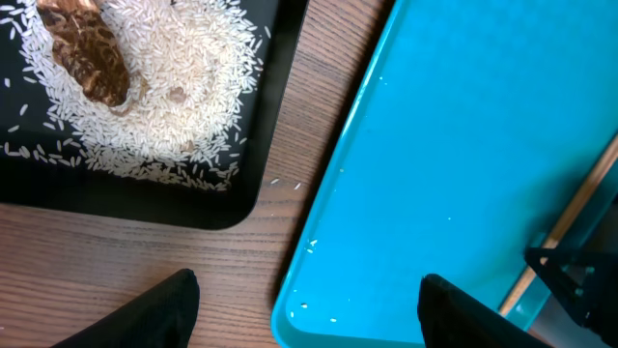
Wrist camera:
Would pulling the black tray at pixel (59, 188) to the right bring it closer to the centre of the photo?
yes
If you guide a person facing the camera toward the black tray at pixel (59, 188) by clock directions, with 12 straight ahead, is it closer to 9 o'clock or 3 o'clock?
3 o'clock
